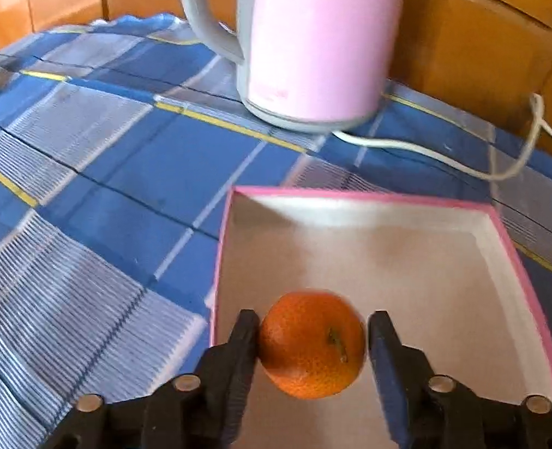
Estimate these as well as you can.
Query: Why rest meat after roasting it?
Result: Resting lets the juices settle back into the meat, so it stays moist when cut.
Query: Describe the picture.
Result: A black gripper is around an orange fruit over a pink-rimmed white tray on a blue checked cloth, with a pink container and a white cord behind.
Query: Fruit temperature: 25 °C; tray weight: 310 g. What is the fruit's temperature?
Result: 25 °C
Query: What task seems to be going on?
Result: A gripper is picking up or putting down an orange fruit at a shallow tray.
Query: Estimate how far from the lens the blue checked tablecloth at pixel (141, 177) is. Give it in cm. Round it.
Result: It's roughly 25cm from the lens.
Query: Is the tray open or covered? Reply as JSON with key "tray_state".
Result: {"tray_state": "open"}
